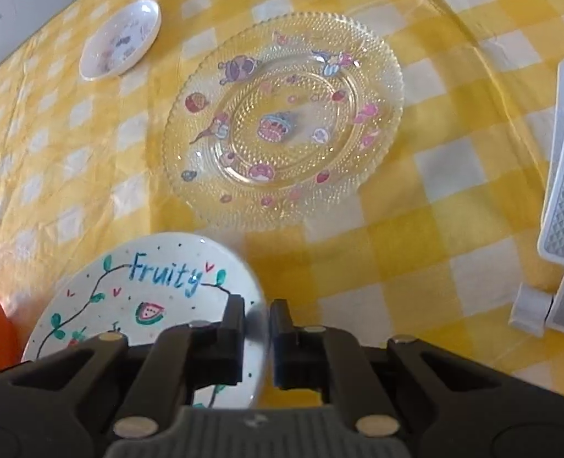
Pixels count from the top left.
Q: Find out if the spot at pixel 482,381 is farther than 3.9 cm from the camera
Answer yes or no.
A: Yes.
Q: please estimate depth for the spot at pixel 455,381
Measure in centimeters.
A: 7.5 cm.
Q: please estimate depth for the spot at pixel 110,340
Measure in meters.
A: 0.088 m.
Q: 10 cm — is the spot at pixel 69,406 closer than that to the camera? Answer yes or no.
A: Yes.
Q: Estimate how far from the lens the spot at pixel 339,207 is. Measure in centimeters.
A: 20.4 cm.
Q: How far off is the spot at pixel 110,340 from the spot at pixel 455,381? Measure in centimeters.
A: 7.6 cm.
